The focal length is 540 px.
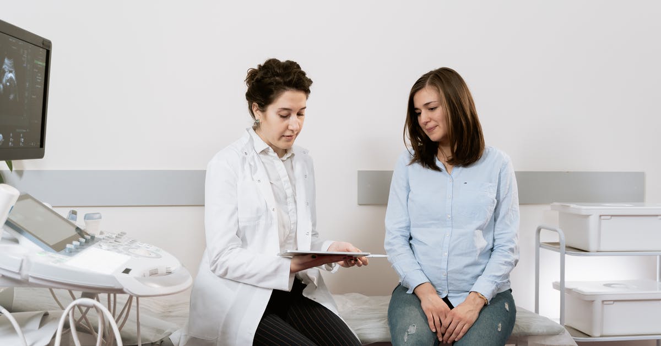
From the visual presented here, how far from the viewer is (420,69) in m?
2.39

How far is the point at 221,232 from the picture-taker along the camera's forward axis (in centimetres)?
153

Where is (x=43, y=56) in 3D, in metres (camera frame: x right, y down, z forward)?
(-0.67, -0.27, 1.27)

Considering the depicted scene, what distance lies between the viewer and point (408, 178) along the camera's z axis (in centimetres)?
189

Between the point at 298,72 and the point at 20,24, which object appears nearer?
the point at 298,72

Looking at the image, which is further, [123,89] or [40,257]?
[123,89]

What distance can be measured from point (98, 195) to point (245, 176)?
0.86 metres

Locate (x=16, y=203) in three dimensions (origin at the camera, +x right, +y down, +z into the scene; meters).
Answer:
(-0.68, 0.07, 1.18)

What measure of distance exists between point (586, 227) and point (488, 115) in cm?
63

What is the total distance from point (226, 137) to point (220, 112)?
103mm

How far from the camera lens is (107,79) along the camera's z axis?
7.11 feet

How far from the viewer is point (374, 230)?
2.38 metres

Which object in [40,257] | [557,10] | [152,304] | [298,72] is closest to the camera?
[40,257]

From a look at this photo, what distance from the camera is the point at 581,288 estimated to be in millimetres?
2248

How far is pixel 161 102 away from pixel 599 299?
1.93 metres

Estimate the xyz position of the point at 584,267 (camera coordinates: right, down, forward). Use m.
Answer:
(1.21, 0.45, 2.59)

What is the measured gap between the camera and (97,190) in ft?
7.09

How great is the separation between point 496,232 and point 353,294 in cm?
72

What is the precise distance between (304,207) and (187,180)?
70 centimetres

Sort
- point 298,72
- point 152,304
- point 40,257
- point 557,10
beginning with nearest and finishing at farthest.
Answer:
point 40,257, point 298,72, point 152,304, point 557,10

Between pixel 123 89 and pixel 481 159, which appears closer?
pixel 481 159

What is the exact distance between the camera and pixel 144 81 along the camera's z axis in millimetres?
2189

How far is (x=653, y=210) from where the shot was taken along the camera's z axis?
7.36 feet
